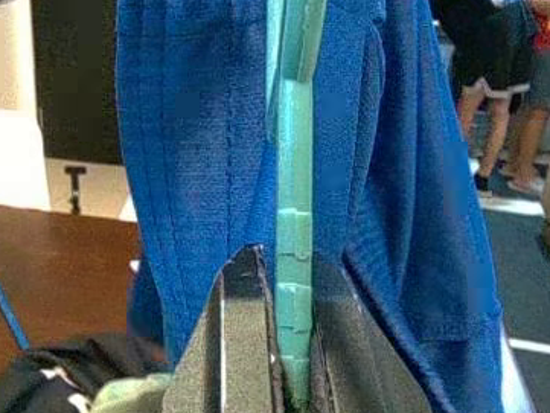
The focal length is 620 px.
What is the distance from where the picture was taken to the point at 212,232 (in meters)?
0.134

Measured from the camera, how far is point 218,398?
0.072 m

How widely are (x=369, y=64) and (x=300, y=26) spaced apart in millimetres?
43

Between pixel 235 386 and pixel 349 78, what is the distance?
2.68 inches

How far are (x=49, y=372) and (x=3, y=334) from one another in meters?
0.125

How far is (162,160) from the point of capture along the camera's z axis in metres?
0.137

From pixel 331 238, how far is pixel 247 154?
0.025m

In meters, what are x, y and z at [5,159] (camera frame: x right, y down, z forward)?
(-0.447, -0.078, 0.987)

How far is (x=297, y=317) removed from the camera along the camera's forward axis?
8.1 cm

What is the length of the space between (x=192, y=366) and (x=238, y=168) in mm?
62

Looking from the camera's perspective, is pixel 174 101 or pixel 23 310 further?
pixel 23 310

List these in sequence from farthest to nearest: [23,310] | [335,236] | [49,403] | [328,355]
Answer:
[23,310], [49,403], [335,236], [328,355]

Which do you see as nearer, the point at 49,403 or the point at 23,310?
the point at 49,403

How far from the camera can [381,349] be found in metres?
0.080

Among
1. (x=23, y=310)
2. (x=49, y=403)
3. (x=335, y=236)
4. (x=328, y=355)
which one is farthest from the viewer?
(x=23, y=310)

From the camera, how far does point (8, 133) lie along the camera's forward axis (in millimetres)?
997

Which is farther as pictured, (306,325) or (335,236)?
(335,236)

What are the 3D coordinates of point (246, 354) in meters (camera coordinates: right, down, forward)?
(-0.004, 0.018, 0.076)

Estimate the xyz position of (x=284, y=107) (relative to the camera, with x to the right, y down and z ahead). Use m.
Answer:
(0.001, -0.014, 0.088)

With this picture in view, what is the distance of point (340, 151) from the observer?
0.406 ft

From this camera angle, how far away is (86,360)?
1.500 ft

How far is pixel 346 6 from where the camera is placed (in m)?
0.118
